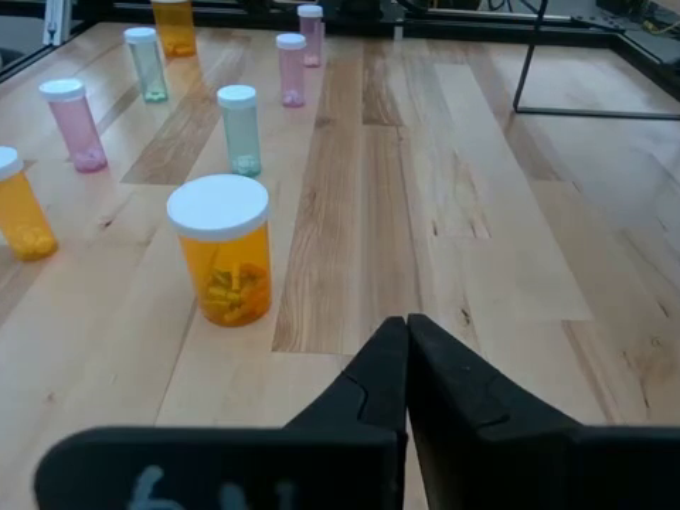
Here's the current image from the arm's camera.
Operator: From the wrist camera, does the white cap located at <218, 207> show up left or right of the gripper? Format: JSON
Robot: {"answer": "left"}
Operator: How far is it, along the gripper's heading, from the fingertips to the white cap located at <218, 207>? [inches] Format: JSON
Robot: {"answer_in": 4.0}
